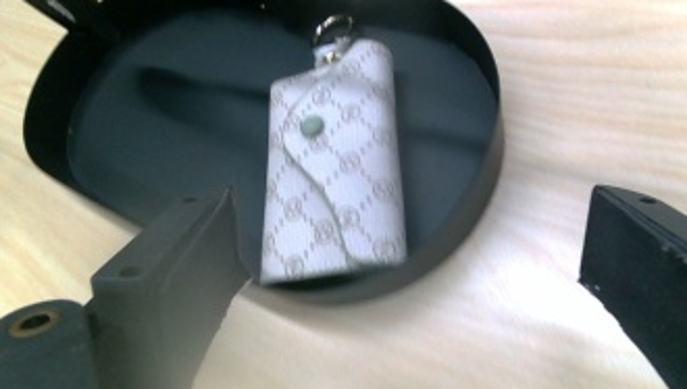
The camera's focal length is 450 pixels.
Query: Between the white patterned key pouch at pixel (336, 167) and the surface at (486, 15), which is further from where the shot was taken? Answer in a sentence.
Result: When the surface at (486, 15) and the white patterned key pouch at pixel (336, 167) are compared by camera distance, the farther is the surface at (486, 15).
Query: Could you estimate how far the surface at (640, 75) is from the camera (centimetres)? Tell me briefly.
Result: The depth at the surface at (640, 75) is 17.9 cm.
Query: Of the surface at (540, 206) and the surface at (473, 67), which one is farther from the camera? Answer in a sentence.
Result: Of the surface at (473, 67) and the surface at (540, 206), the camera is farther from the surface at (473, 67).
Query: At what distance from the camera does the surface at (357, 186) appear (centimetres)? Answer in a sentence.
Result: Along the camera's viewing axis, the surface at (357, 186) is 17.7 cm out.
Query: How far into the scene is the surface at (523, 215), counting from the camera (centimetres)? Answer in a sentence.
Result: The surface at (523, 215) has a depth from the camera of 17.6 cm.
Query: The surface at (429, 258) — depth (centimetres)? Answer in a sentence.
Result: The surface at (429, 258) lies at roughly 17.0 cm from the camera.
